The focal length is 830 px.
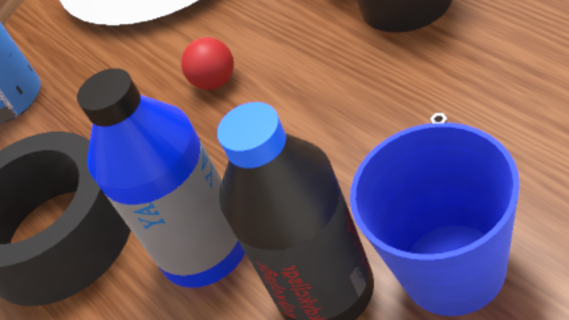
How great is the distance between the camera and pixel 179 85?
656mm

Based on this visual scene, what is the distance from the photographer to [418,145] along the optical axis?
1.504ft

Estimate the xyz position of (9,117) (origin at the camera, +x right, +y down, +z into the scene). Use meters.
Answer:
(-0.220, -0.034, 0.677)

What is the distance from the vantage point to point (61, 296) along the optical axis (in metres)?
0.550

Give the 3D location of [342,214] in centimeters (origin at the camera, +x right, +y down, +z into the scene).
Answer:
(3.1, 2.8, 43.2)

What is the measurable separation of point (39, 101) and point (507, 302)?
0.420 metres

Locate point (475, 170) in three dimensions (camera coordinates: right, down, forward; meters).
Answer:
(0.107, 0.006, 0.458)

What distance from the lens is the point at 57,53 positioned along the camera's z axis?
2.388ft

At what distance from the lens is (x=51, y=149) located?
576mm

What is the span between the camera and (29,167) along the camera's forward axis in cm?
59.0

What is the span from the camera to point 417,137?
0.455 meters

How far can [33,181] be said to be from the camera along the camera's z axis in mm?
599

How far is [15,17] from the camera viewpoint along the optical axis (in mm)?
783
